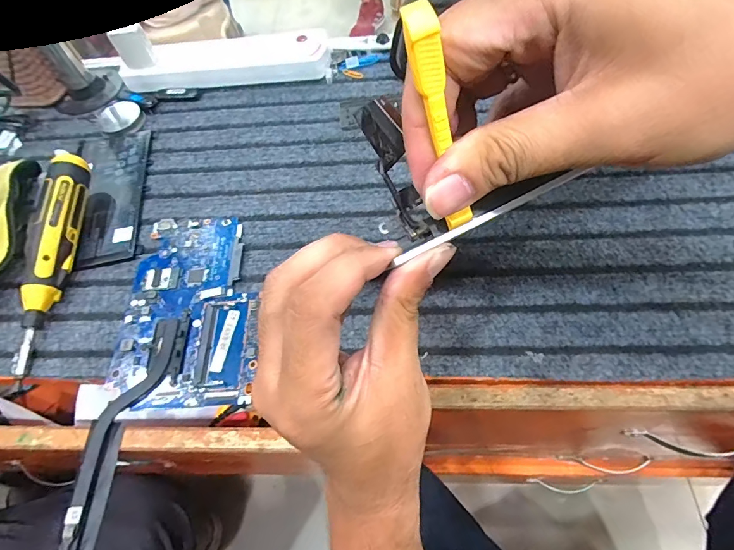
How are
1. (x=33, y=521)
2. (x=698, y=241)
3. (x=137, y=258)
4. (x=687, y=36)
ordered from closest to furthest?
(x=687, y=36) → (x=698, y=241) → (x=137, y=258) → (x=33, y=521)

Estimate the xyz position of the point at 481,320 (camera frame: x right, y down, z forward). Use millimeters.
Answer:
(95, 37, 340)

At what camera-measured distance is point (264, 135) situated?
1.583ft

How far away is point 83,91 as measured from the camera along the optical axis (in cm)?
54.5

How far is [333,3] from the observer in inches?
91.84

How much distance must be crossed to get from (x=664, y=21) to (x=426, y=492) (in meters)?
0.560

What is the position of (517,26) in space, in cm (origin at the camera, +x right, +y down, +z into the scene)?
(4.4, -7.2, 12.0)

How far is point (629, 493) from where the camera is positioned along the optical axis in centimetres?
91.9

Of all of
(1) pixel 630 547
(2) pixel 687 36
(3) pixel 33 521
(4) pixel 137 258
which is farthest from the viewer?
(1) pixel 630 547

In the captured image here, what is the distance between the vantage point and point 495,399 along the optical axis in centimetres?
31.2

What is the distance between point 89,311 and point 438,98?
385mm

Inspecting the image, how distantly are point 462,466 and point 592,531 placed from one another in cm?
46.7

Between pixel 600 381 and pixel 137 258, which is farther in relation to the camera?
pixel 137 258

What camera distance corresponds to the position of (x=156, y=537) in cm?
47.5

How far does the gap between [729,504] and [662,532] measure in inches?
16.64

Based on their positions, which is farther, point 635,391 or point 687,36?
point 635,391

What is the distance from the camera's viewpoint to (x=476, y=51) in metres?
0.126

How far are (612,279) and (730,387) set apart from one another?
0.355ft

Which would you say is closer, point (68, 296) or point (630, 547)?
point (68, 296)

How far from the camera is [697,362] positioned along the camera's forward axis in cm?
30.7

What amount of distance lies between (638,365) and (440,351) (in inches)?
5.78

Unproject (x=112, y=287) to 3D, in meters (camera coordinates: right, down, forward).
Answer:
(-0.242, 0.012, 0.392)

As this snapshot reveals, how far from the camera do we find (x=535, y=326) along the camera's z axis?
1.090 ft
